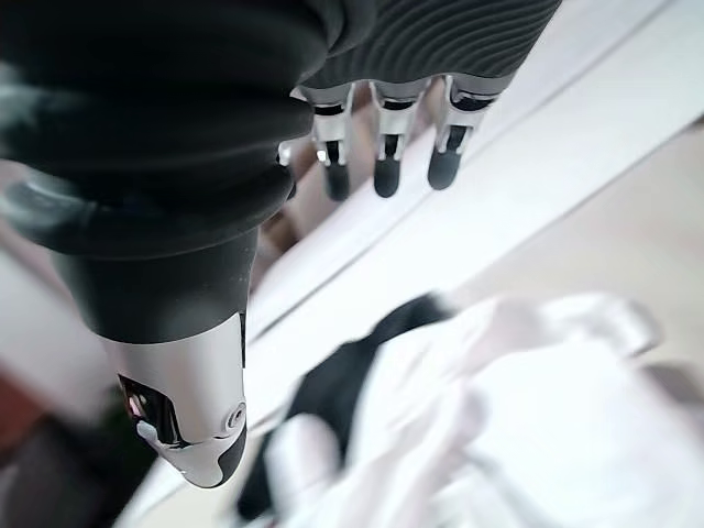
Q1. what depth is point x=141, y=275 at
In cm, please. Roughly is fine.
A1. Estimated at 7 cm.

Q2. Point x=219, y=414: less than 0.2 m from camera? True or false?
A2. true

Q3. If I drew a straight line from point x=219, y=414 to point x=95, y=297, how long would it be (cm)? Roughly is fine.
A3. I get 5 cm.

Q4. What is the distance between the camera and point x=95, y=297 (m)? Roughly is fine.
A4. The camera is 0.07 m from point x=95, y=297.

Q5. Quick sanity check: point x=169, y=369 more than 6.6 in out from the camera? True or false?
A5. false

